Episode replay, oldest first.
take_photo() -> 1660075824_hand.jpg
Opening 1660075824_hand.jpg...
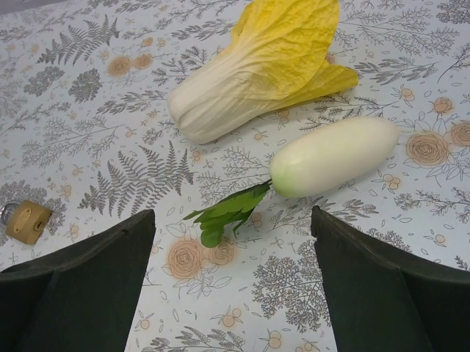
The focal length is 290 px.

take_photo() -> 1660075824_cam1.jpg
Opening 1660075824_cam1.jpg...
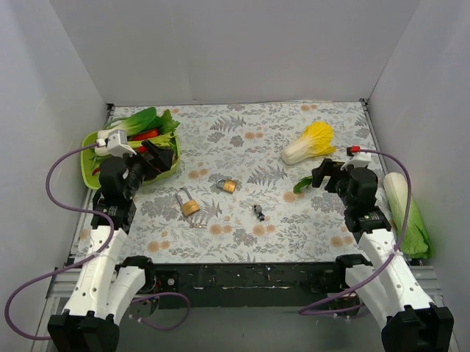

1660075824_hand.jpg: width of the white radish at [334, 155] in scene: 5.8 centimetres
